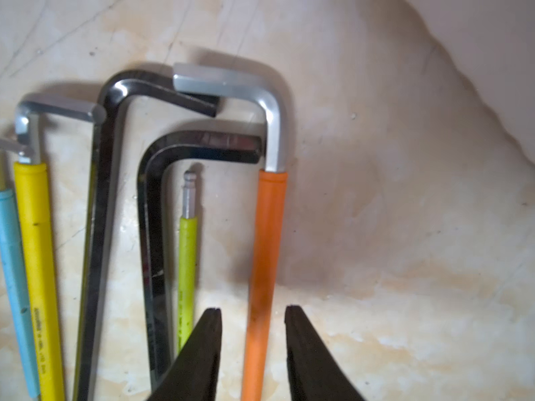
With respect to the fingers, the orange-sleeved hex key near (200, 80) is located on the left.
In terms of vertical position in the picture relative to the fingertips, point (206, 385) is further down.
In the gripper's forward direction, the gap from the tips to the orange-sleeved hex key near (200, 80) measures 2.1 cm.
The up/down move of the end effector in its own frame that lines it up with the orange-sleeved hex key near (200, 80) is 8.7 cm up.
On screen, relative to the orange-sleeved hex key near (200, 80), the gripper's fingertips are lower.
